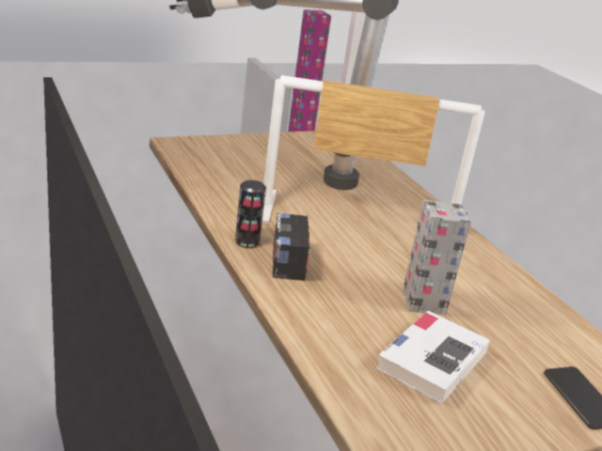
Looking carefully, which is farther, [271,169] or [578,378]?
[271,169]

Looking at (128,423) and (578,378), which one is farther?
(578,378)

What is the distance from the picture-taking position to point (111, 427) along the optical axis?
4.347 feet

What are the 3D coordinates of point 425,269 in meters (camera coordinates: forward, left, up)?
(1.331, -0.227, -0.080)

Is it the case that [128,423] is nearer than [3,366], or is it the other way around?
[128,423]

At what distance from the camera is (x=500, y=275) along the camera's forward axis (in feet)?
5.053

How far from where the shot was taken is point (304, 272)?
1413mm

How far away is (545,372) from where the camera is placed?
1251mm

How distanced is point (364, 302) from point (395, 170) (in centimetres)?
67.0

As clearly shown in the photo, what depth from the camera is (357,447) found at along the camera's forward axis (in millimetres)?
1049

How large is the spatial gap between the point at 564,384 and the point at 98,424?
0.893 metres

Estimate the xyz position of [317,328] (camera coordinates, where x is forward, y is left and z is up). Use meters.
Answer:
(1.292, -0.029, -0.182)

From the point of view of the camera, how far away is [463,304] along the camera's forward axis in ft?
4.661

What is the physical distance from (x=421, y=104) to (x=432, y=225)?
1.129 feet

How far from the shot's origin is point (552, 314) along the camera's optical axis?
1.432 meters

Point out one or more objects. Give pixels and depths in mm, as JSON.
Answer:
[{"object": "book", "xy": [433, 356], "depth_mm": 1214}, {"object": "phone", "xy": [584, 397], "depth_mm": 1201}, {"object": "box", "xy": [435, 256], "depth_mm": 1320}]

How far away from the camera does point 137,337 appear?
3.409ft

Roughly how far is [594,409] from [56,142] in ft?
4.038
